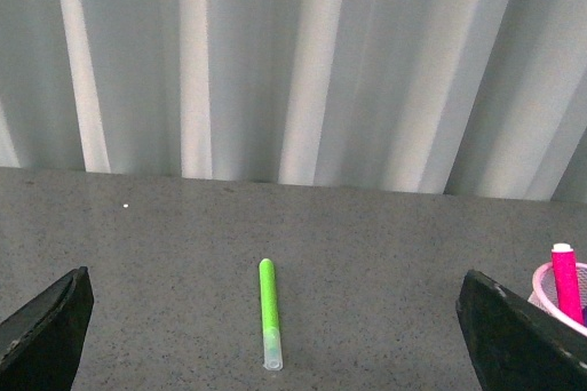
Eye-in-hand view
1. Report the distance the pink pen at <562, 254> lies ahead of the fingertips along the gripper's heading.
21.3 cm along the approach axis.
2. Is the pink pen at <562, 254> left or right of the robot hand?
Should be right.
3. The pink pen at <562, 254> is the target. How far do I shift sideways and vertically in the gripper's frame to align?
The gripper should go 26.0 cm to the right and 15.7 cm down.
